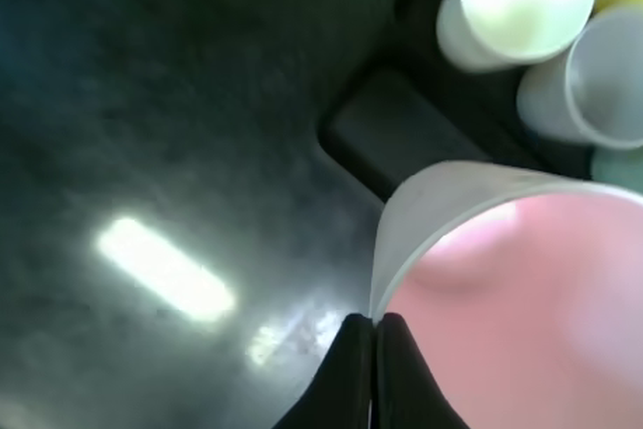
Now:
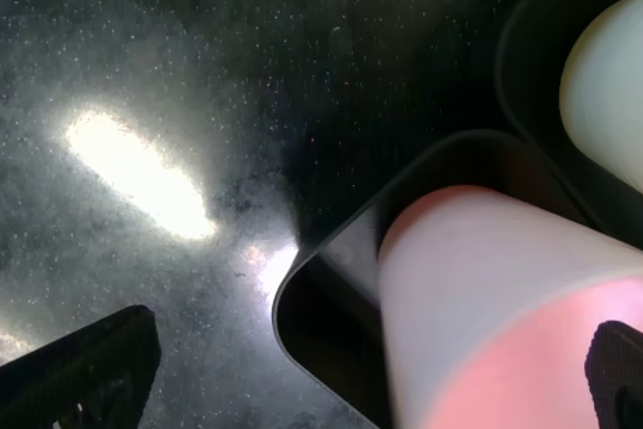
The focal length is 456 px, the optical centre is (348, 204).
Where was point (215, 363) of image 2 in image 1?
[278, 204]
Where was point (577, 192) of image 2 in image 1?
[454, 90]
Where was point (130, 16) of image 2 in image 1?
[230, 30]
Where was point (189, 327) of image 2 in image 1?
[263, 183]
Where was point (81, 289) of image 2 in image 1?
[208, 166]
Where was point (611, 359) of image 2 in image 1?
on the gripper
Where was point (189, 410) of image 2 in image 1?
[266, 235]
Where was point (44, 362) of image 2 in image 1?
on the gripper
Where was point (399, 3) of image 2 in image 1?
[348, 11]
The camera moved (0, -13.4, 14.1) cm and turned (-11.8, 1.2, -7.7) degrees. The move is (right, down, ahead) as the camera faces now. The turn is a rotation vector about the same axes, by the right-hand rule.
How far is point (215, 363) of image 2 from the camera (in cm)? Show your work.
Match in image 1: (278, 204)
Lens distortion: small
With the camera's turn undone = (278, 204) rotated by (11.8, -1.2, 7.7) degrees = (273, 98)
Disparity in y = 98 − 363 = -265 px
Pixels from centre = 98 − 204 = -106 px
Depth = (focal length × move down − pixels from centre × move ahead) ÷ disparity = (456 × (-13.4) − (-106) × 14.1) ÷ (-265) = (-6110.4 − (-1494.6)) ÷ (-265) = -4615.8 ÷ (-265) = 17.4 cm
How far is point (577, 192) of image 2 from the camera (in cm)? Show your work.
Match in image 1: (454, 90)
Lens distortion: small
With the camera's turn undone = (454, 90) rotated by (11.8, -1.2, 7.7) degrees = (473, 1)
Disparity in y = 1 − 192 = -191 px
Pixels from centre = 1 − 204 = -203 px
Depth = (focal length × move down − pixels from centre × move ahead) ÷ disparity = (456 × (-13.4) − (-203) × 14.1) ÷ (-191) = (-6110.4 − (-2862.3)) ÷ (-191) = -3248.1 ÷ (-191) = 17.0 cm
